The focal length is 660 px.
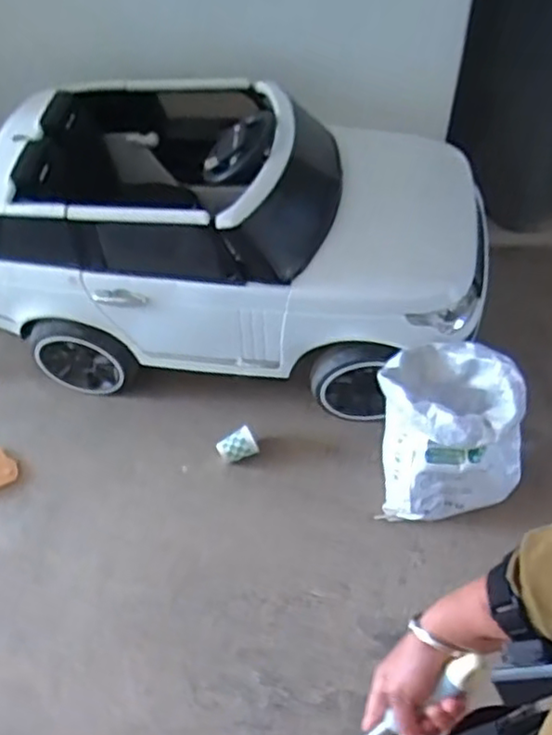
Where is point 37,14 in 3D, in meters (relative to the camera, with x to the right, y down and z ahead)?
(-0.507, -0.741, 1.477)

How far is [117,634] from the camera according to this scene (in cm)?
135.5

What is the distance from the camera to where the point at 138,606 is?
1.386 metres

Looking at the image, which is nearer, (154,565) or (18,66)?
(154,565)

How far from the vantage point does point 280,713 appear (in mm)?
1259

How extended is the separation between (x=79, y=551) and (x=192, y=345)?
53.7 cm

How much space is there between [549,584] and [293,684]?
963mm

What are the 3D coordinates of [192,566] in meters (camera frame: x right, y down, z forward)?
(-0.189, 0.454, 1.459)

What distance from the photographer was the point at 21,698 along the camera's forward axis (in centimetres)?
128.2

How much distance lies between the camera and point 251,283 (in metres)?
1.352

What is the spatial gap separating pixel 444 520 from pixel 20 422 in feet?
3.443

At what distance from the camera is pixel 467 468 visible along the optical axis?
4.474 feet

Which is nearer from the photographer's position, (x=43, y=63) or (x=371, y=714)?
(x=371, y=714)

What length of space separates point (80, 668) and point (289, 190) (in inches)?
43.32

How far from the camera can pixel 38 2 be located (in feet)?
4.756

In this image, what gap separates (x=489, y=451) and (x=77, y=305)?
3.077 ft

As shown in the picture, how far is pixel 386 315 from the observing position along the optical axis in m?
1.396

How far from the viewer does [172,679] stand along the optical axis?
4.274 ft

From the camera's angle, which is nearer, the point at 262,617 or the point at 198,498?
the point at 262,617

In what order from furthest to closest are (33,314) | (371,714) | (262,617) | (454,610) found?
(33,314) > (262,617) > (371,714) > (454,610)

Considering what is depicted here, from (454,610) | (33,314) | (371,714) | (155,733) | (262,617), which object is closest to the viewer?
(454,610)

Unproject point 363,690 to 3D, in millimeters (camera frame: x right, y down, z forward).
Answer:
(177, 650, 1282)

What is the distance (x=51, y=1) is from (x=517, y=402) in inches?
48.80
